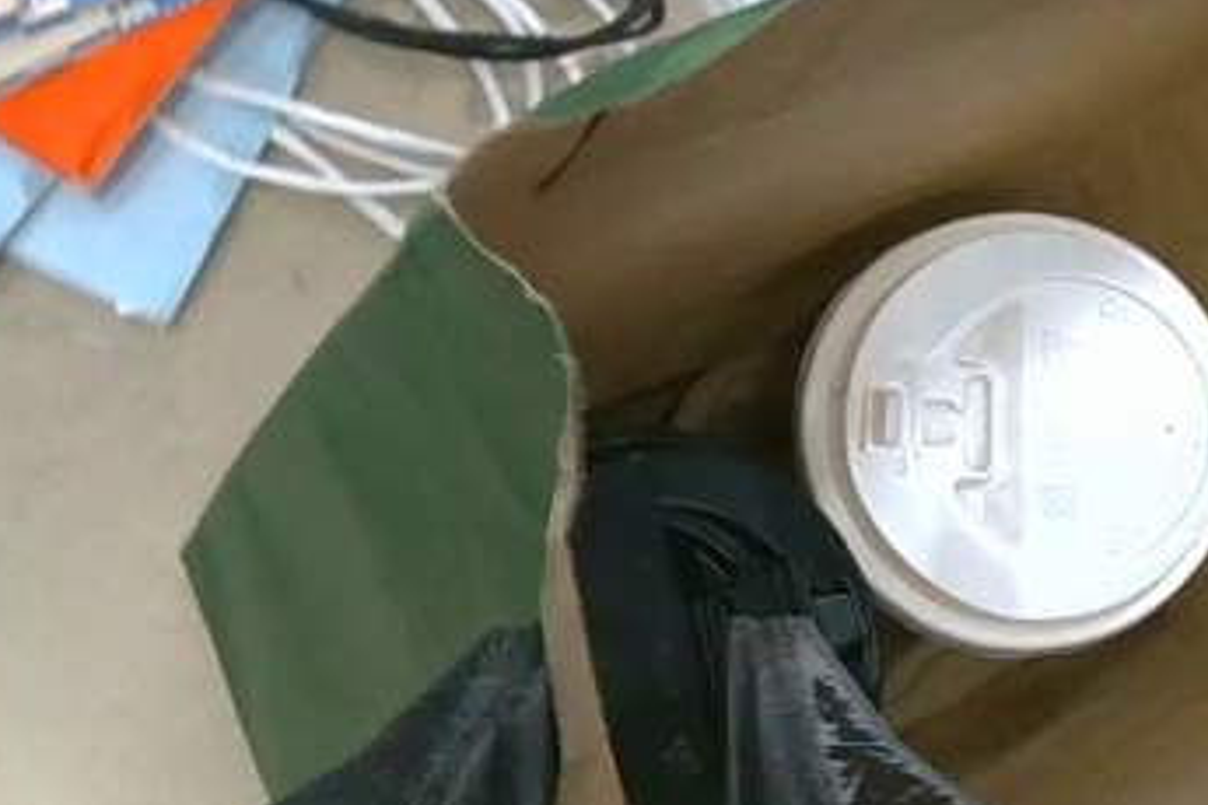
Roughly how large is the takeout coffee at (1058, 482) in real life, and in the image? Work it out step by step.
Actual size ~ 8.5 cm
Edge pixels: (901, 246), (1146, 613)
Apparent size = sqrt((1146 - 901)**2 + (613 - 246)**2) = 441 px
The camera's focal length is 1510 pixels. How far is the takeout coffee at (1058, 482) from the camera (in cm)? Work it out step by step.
Depth = focal length * actual size / apparent size = 1510 * 8.5 / 441 = 29.1 cm
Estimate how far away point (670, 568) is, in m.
0.273
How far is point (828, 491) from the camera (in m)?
0.295
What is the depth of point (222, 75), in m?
0.393
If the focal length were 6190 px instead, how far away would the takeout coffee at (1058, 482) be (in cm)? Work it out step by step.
Depth = focal length * actual size / apparent size = 6190 * 8.5 / 441 = 119.3 cm
